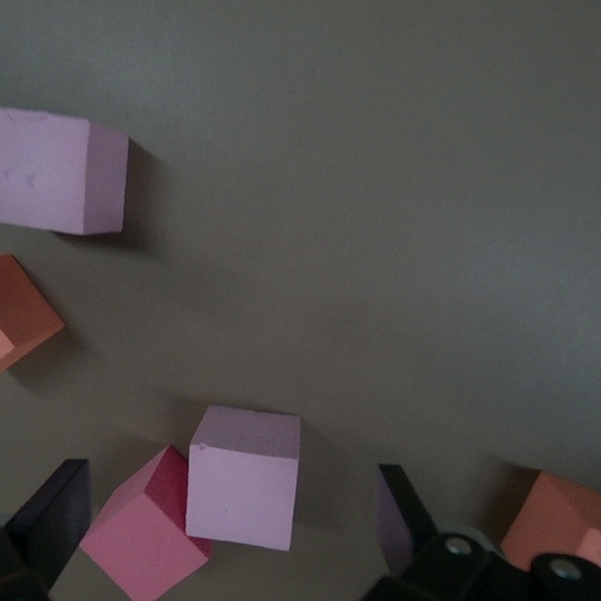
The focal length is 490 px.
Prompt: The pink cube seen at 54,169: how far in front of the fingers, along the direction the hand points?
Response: 104 millimeters

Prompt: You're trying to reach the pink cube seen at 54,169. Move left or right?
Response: left

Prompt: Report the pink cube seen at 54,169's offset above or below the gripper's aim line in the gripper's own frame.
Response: 126 millimeters up

